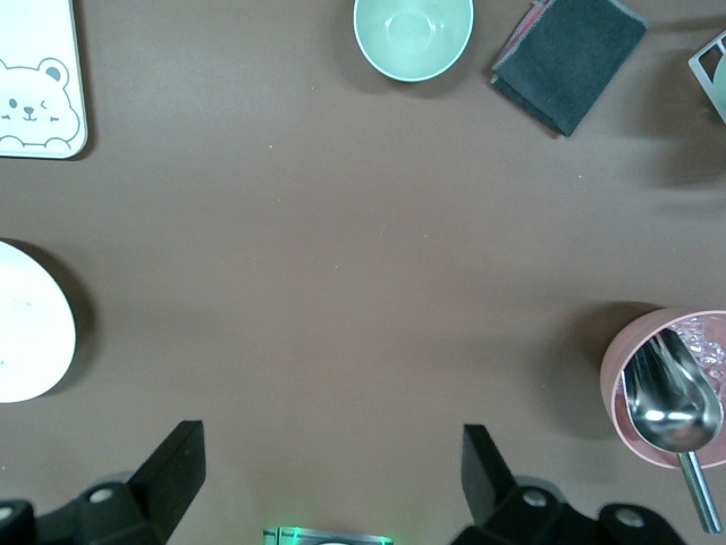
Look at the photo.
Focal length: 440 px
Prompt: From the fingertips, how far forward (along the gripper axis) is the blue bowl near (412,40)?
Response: roughly 34.3 cm

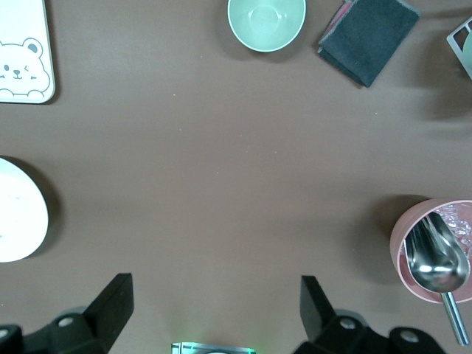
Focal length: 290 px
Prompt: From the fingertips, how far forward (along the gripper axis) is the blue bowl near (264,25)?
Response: roughly 34.2 cm

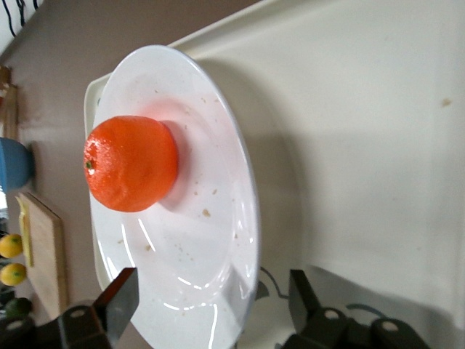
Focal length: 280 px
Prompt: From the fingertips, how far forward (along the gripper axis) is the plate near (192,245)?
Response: roughly 4.8 cm

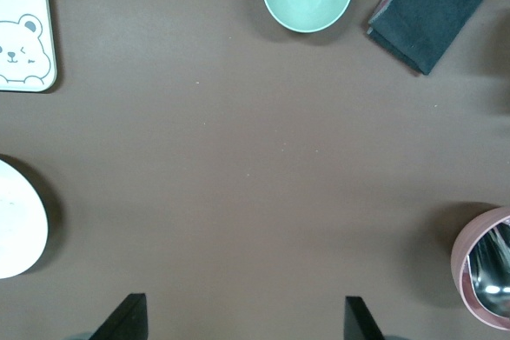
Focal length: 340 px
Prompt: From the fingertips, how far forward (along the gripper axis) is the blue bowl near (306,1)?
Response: roughly 34.1 cm

